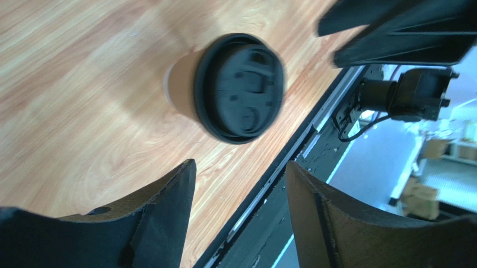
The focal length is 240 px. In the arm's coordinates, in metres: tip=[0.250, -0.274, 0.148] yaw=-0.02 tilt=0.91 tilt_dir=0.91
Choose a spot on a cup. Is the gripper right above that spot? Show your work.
Cup: pixel (237, 86)
Going straight down, the gripper lands at: (162, 133)
Gap right in the image ≈ 0.021 m
Gap up in the image ≈ 0.048 m
Image right, in the arm's axes = (cos(yaw), sin(yaw)) = (cos(-0.02), sin(-0.02)) = (1.000, -0.020)
Image up, in the arm's axes = (-sin(yaw), cos(yaw)) = (0.020, 1.000)
Move = gap right × image right + gap up × image up = 0.021 × (1.000, -0.020) + 0.048 × (0.020, 1.000) = (0.022, 0.048) m
New position = tip + move = (0.250, -0.274) + (0.022, 0.048) = (0.272, -0.226) m
Length of the move = √(0.022² + 0.048²) = 0.053 m
Lined up (within 0.02 m)? 0.053 ≥ 0.02, so no
